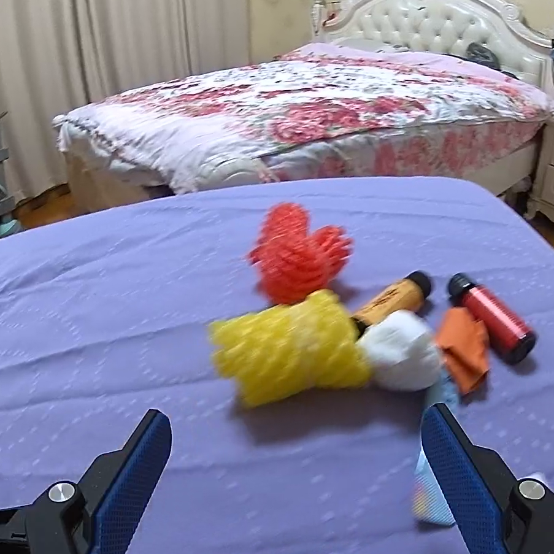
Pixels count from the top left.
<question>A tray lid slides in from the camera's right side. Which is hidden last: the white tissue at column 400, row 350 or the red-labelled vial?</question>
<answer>the white tissue</answer>
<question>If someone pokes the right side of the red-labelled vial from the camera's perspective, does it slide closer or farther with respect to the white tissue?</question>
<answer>closer</answer>
